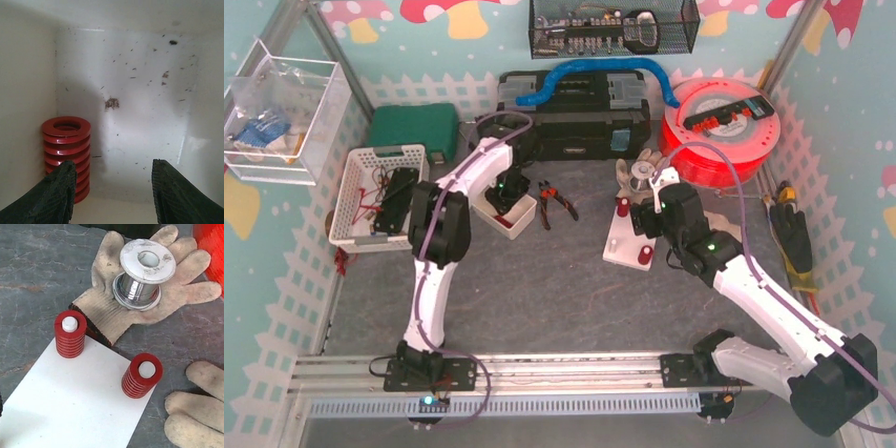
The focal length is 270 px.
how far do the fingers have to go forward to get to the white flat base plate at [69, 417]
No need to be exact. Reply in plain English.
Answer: The approach depth from the fingertips to the white flat base plate at [69, 417] is about 10 cm.
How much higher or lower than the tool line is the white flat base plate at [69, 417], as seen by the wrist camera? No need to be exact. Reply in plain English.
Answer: The vertical component of the white flat base plate at [69, 417]'s offset from the gripper axis, in the wrist image, is 14 cm down.
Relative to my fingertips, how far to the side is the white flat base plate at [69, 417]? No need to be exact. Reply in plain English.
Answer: The side-to-side move that centers the gripper on the white flat base plate at [69, 417] is 5 cm to the left.
